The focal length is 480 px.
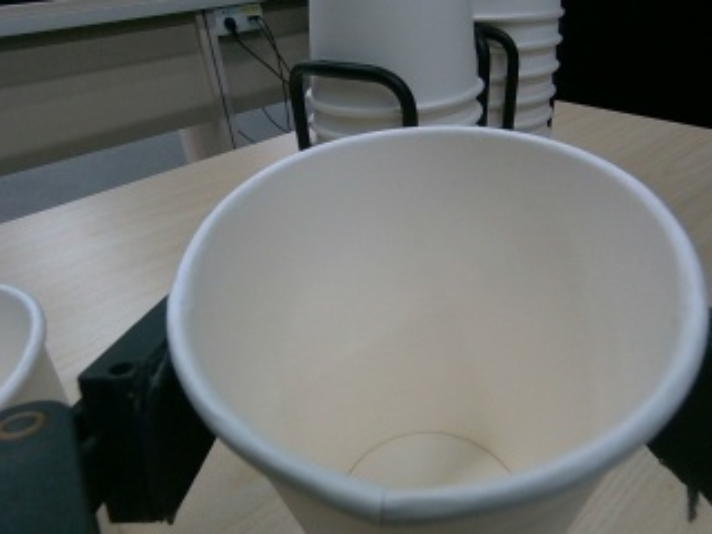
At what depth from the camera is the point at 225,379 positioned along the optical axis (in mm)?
78

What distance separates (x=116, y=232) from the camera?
14.69 inches

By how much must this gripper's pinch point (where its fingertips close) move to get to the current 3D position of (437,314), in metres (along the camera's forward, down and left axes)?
(0.009, 0.005, -0.005)

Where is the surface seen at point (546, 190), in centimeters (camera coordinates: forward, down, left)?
(9.0, -1.5, -3.6)

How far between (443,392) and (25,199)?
1.616 meters

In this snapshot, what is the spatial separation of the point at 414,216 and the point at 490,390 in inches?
2.13

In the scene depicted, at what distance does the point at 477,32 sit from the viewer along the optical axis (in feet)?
0.778

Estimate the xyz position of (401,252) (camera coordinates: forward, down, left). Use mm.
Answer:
(113, -3, -11)

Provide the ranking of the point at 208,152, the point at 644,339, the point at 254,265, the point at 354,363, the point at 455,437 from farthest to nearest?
the point at 208,152 → the point at 455,437 → the point at 354,363 → the point at 254,265 → the point at 644,339

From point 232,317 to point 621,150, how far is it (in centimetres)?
42.9

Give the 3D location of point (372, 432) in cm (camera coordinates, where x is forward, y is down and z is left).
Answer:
(14.5, 5.0, -0.5)

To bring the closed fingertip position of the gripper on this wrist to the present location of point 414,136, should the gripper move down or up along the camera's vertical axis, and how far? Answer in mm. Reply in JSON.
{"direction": "up", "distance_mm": 34}

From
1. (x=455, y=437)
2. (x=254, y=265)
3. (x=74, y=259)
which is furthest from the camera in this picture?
(x=74, y=259)

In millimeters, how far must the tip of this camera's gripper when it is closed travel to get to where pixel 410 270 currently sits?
8

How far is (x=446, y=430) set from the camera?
0.490ft

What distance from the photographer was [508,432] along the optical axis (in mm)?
129

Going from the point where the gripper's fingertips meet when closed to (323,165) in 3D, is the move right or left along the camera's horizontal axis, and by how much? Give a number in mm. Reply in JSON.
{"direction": "left", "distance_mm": 22}

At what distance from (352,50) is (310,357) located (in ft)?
0.468

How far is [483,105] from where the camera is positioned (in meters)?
0.246

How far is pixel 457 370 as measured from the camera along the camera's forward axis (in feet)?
0.433

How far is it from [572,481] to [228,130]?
1628 millimetres

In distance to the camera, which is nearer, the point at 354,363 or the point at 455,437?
the point at 354,363

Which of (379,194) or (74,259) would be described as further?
(74,259)

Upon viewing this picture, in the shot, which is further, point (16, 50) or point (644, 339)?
point (16, 50)

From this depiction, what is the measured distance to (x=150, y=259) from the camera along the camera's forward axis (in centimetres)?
33.8

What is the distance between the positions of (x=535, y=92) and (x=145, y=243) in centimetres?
28.2

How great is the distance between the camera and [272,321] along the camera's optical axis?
0.319 feet
